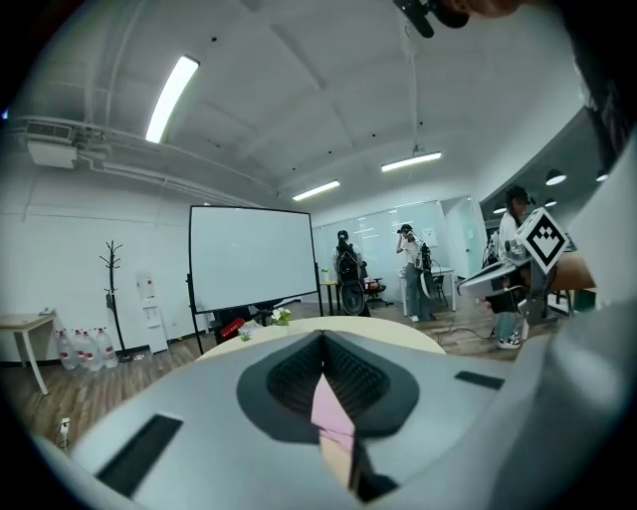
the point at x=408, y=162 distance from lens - 230 centimetres
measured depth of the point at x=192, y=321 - 219 centimetres
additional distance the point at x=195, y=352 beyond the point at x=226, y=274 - 50 centimetres
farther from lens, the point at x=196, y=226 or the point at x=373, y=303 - the point at x=373, y=303
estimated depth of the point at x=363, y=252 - 397 centimetres
